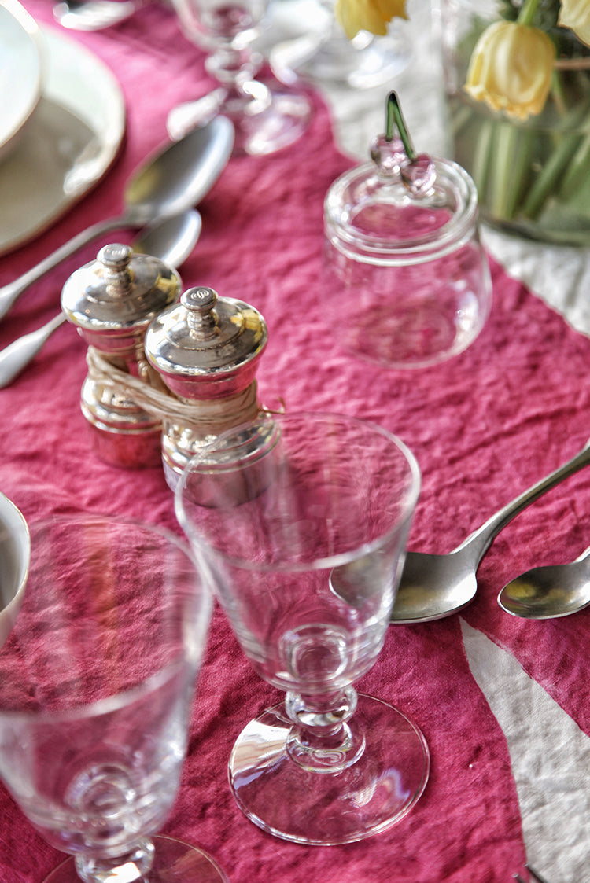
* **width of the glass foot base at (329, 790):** 7.1 cm
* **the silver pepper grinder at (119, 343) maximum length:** 9.2 cm
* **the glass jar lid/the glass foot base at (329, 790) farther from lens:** the glass jar lid
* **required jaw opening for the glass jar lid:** 7.3 cm
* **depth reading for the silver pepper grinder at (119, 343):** 65.7 cm
